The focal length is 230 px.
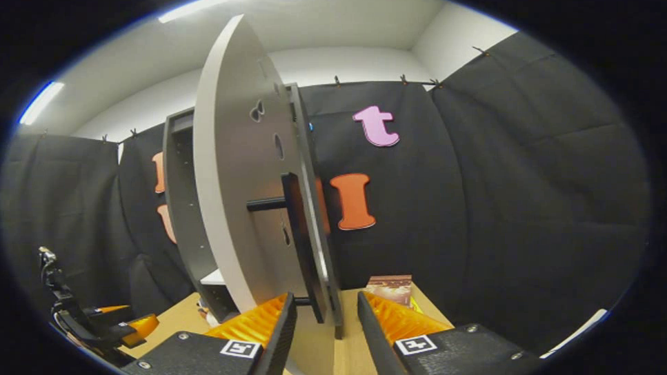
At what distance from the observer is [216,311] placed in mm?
547

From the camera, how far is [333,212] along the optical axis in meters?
1.05

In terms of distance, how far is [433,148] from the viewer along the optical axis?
3.523 ft

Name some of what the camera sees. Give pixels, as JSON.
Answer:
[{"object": "door", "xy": [242, 184]}]

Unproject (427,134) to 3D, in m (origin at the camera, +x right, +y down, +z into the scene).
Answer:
(0.510, -0.338, 1.085)

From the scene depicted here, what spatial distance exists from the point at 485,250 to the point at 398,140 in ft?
2.58

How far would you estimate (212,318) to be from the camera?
0.55 meters

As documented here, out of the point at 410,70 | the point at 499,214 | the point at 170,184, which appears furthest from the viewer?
the point at 410,70

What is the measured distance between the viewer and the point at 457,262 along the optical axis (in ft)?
3.29

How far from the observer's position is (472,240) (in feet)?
3.16

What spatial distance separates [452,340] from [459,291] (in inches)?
51.48

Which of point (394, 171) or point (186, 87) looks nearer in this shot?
point (394, 171)

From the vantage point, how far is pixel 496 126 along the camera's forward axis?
79.6 centimetres

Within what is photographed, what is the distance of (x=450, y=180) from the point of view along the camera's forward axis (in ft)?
3.44

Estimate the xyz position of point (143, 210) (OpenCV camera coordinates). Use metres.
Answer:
(-1.140, 0.117, 0.953)

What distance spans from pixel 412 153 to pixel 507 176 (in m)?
0.50

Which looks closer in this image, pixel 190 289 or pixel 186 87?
pixel 190 289

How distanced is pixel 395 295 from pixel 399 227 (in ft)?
1.54
